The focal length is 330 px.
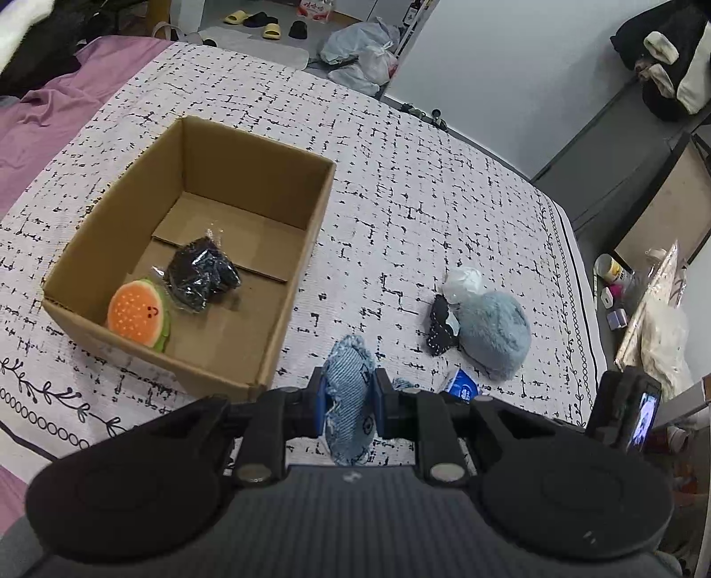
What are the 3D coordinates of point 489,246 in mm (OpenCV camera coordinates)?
(207, -75, 460)

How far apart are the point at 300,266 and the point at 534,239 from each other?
48.6 cm

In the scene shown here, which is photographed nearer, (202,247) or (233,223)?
(202,247)

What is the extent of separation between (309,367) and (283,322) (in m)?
0.10

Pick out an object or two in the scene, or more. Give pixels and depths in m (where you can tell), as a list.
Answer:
- orange burger plush [139, 314]: 0.205 m
- frayed denim pouch [349, 400]: 0.132 m
- open cardboard box [267, 231]: 0.313 m
- white black-flecked cover [400, 178]: 0.445 m
- purple sheet [67, 89]

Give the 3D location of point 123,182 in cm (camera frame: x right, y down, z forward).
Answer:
(-16.7, -8.5, 19.1)

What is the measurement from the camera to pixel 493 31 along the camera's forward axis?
940 millimetres

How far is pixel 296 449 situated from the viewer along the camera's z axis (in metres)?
0.24

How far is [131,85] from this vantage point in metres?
0.36

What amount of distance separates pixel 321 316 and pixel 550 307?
1.237 ft

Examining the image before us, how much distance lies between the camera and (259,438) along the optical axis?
0.07 metres

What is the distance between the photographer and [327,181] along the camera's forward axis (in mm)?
244

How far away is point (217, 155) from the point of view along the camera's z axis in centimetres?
26.4

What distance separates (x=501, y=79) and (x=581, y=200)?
0.64 m

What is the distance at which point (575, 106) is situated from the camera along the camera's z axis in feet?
3.58

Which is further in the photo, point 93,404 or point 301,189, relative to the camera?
point 301,189

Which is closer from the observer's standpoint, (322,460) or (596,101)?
(322,460)

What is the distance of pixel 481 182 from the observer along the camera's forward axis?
0.53 metres
